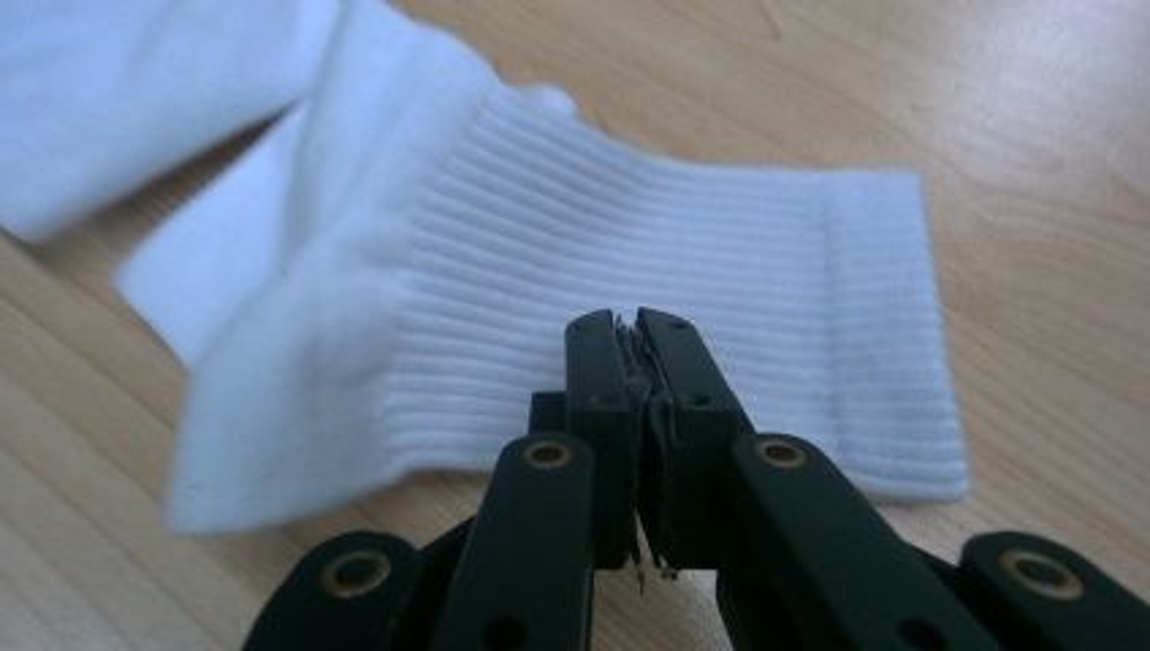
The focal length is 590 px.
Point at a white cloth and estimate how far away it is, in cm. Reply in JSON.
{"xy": [362, 288], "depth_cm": 9.0}
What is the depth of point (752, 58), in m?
0.152
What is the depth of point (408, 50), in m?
0.117
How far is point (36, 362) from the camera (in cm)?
12.0
